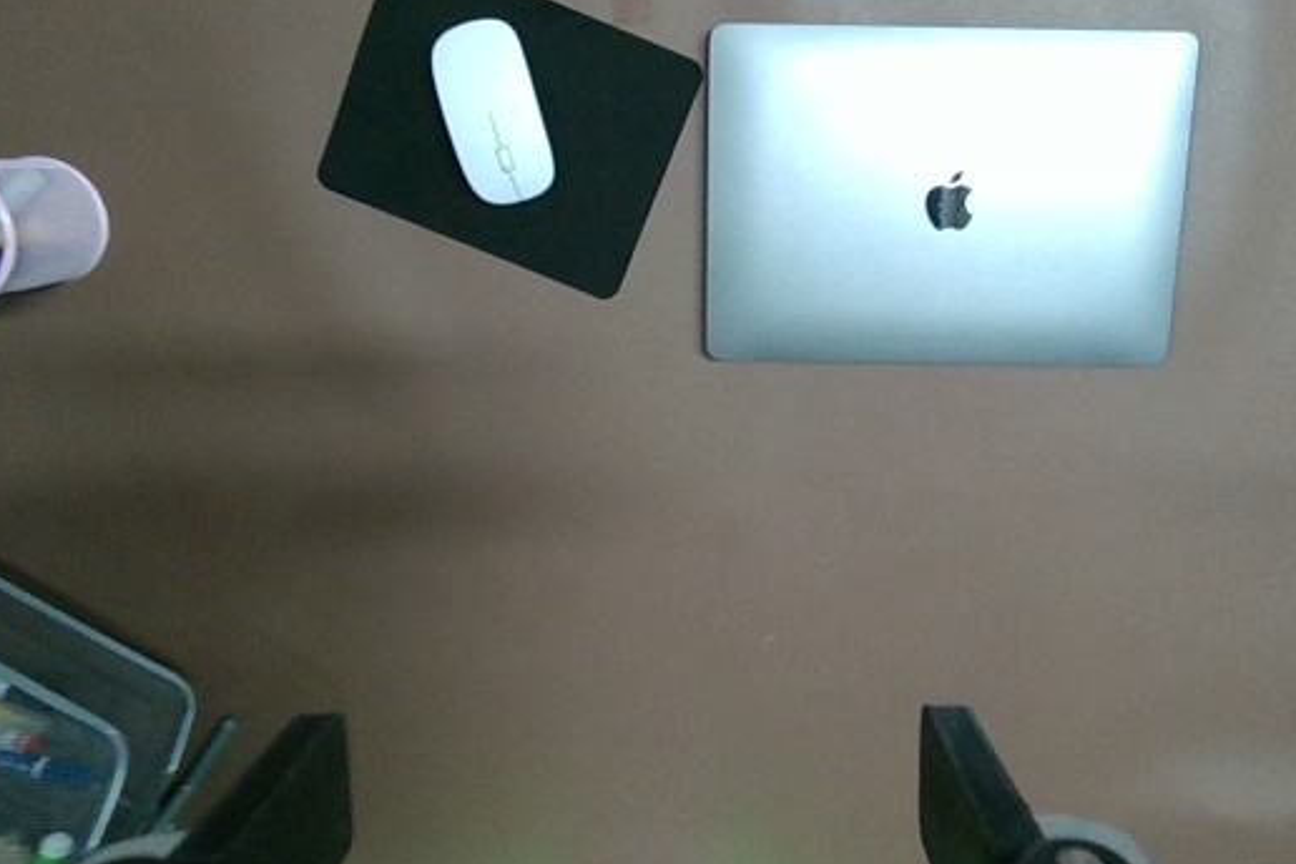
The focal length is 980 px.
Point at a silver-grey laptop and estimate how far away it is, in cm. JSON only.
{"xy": [935, 194], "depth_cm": 61.5}
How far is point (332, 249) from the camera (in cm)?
63.1
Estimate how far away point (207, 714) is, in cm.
69.7
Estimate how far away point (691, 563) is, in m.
0.671
